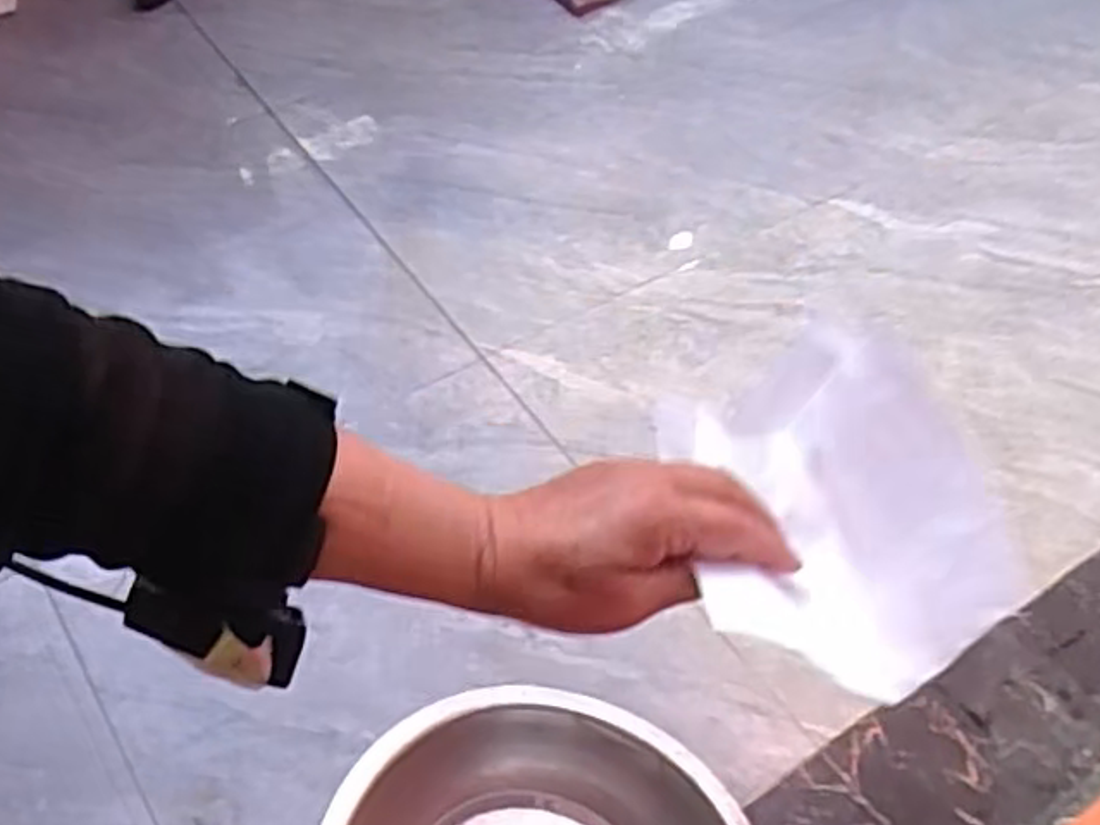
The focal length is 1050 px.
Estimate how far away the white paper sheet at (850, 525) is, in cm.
42.2
